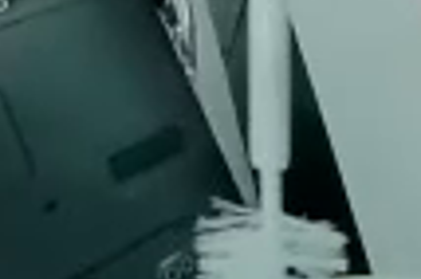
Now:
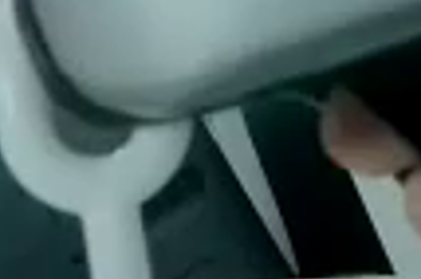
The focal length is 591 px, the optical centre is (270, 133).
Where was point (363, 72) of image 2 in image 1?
moved
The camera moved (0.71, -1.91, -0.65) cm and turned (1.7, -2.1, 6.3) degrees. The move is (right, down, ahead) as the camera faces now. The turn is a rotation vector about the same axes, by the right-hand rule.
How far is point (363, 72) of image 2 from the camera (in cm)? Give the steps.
In image 1: it moved, so can't triangulate
Depth by eye ≈ 10.4 cm
